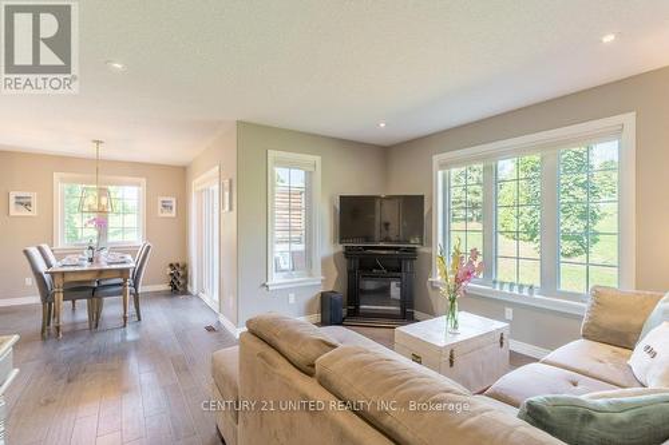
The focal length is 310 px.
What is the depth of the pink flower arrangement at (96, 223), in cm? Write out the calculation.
Edge pixels: (86, 223), (108, 221)
Physical size ≈ 37.5 cm
Size in pixels = sqrt((108 - 86)^2 + (223 - 221)^2) = 22 px
Depth = focal length * physical size / size in pixels = 310 * 37.5 / 22 = 528.4 cm
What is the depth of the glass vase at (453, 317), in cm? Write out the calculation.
Edge pixels: (452, 296), (452, 334)
Physical size ≈ 29.6 cm
Size in pixels = 334 - 296 = 38 px
Depth = focal length * physical size / size in pixels = 310 * 29.6 / 38 = 241.5 cm
